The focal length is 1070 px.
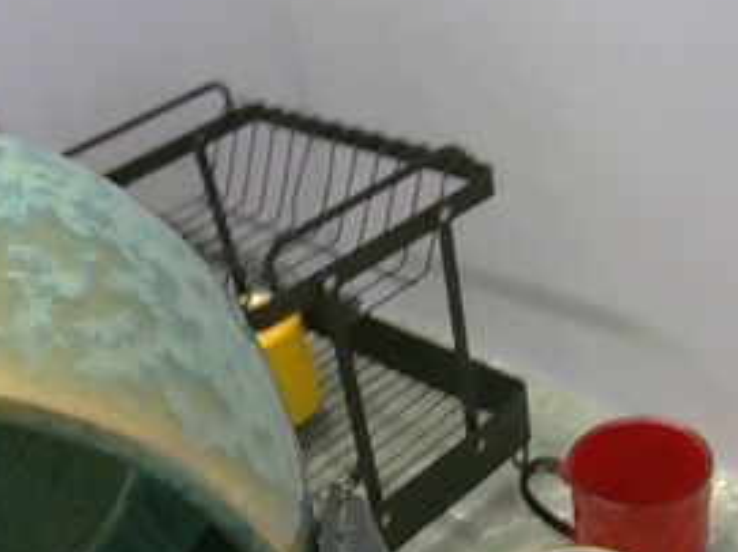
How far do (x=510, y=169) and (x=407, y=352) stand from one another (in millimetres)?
173

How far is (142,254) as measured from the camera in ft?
0.402

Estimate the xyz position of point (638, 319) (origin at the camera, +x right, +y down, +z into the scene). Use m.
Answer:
(0.196, 0.033, 0.791)

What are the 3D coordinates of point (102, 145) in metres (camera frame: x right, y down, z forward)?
(-0.223, -0.107, 0.898)

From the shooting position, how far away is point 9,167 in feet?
0.396

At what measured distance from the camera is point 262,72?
0.982 meters

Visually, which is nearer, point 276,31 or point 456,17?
point 456,17

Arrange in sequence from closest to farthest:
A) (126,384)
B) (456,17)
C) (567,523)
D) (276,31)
(126,384), (567,523), (456,17), (276,31)

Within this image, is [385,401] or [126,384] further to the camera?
[385,401]

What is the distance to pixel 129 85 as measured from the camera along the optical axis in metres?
0.899

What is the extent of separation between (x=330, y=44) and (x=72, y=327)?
33.98 inches

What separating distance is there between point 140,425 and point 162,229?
1.50 inches

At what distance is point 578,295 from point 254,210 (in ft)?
1.001

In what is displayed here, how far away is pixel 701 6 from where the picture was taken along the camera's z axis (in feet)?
2.103

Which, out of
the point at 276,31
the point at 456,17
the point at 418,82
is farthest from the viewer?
the point at 276,31

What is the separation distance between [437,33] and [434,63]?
1.04 inches

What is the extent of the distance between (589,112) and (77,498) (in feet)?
2.062

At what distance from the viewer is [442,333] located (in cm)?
97.2

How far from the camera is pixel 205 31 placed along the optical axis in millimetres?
933

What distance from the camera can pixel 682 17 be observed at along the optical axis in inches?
25.78

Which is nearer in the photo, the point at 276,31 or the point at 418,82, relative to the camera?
the point at 418,82

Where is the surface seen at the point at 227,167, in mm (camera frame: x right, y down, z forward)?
(-123, -92, 935)

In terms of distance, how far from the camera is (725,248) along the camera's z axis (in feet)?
2.301
